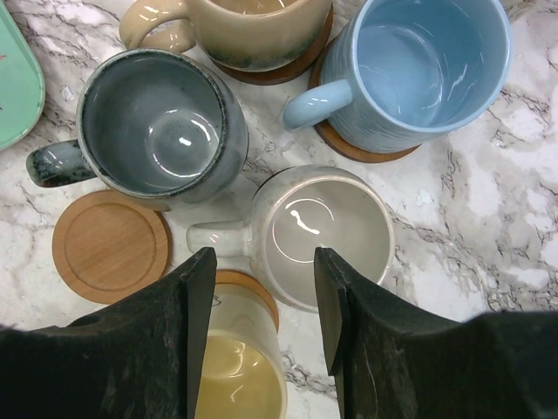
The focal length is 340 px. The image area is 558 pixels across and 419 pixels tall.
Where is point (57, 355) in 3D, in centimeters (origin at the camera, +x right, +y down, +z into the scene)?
(-3.0, 1.9, 4.5)

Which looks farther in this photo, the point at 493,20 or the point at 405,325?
the point at 493,20

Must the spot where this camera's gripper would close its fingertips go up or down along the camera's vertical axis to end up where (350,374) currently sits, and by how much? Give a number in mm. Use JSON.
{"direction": "down", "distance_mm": 21}

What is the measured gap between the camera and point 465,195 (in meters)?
0.295

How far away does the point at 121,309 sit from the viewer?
0.083 m

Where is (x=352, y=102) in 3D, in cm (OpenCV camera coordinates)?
(4.3, -6.5, 20.5)

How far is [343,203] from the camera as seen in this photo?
0.253 m

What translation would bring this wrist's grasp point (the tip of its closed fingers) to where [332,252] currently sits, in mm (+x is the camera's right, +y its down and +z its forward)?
(27, -2, -15)

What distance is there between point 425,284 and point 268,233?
176 mm

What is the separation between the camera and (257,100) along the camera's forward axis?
0.276 m

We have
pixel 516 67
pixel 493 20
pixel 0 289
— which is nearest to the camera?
pixel 493 20

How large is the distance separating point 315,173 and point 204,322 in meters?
0.107

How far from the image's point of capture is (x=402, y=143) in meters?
0.227

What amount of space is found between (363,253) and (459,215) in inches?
4.88

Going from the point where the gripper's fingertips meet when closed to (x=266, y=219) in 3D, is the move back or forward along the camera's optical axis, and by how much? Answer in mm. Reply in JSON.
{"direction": "forward", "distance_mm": 39}

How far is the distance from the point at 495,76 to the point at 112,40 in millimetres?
269

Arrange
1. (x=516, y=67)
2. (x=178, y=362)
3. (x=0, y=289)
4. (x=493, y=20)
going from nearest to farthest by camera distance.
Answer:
(x=178, y=362), (x=493, y=20), (x=0, y=289), (x=516, y=67)

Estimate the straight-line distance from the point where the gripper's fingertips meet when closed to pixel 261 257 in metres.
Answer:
0.042

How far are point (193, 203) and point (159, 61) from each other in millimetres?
81

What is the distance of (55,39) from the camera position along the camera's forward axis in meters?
0.260

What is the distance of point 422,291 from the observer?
0.296 metres

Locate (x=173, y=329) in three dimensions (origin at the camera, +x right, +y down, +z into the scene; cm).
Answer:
(-2.7, 3.0, 8.6)

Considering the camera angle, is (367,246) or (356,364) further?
(367,246)

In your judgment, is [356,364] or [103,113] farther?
[103,113]

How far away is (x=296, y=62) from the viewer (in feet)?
0.869

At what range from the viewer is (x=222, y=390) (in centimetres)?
24.8

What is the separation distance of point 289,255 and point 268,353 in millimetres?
98
